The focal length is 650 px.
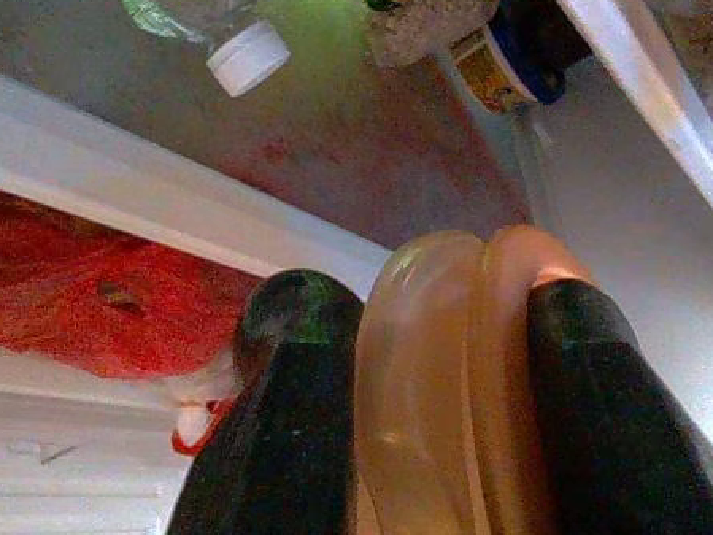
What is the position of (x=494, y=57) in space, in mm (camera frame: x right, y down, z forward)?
(103, -154, 474)

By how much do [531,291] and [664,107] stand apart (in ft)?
0.26

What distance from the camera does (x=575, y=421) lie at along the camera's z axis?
6.3 centimetres

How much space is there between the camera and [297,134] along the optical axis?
335 millimetres

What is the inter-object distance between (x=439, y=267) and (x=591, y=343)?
0.089ft

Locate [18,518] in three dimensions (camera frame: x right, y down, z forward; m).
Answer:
(-0.299, 0.223, 0.586)

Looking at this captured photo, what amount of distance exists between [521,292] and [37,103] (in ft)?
0.64

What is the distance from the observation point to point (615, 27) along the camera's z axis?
11.9cm

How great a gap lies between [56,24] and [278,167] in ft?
0.37

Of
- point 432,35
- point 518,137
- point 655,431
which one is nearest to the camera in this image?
point 655,431

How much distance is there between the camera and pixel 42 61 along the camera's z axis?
0.751 ft

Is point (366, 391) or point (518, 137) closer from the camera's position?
point (366, 391)

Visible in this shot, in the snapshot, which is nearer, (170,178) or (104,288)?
(170,178)

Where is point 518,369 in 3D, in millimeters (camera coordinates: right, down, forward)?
(19, 12, 74)

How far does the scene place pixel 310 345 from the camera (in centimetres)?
7.5

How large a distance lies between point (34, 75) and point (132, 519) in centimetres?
55.5

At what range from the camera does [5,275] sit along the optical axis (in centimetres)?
35.5

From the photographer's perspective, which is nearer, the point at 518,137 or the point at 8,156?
the point at 8,156

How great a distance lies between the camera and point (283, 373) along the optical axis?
7.0 centimetres

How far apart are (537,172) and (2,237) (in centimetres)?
39.0

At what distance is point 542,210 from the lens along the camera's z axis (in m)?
0.52

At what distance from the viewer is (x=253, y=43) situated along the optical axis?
0.787 ft

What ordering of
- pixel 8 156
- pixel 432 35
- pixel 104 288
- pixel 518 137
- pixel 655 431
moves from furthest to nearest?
pixel 518 137 → pixel 432 35 → pixel 104 288 → pixel 8 156 → pixel 655 431
